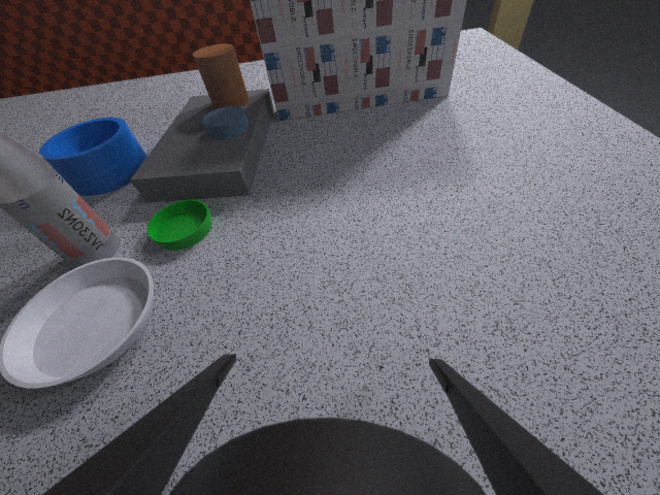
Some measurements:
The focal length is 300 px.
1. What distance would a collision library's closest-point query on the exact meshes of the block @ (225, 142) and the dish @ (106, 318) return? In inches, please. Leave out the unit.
3.6
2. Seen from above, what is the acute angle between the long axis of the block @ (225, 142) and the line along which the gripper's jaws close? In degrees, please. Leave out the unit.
89
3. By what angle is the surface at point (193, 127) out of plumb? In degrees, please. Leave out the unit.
90
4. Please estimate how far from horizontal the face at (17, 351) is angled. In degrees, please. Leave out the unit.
60
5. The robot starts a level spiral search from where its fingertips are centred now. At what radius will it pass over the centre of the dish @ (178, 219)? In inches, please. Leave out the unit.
8.0
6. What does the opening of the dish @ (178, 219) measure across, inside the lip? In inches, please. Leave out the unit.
2.1
